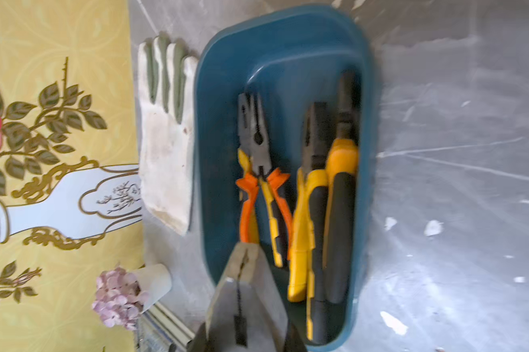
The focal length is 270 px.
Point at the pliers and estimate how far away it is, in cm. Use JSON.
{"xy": [264, 175], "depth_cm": 27.7}
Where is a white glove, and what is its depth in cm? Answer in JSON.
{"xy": [165, 67], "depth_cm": 37.5}
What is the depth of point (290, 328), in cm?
8.8
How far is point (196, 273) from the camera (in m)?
0.422
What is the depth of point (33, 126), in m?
0.422
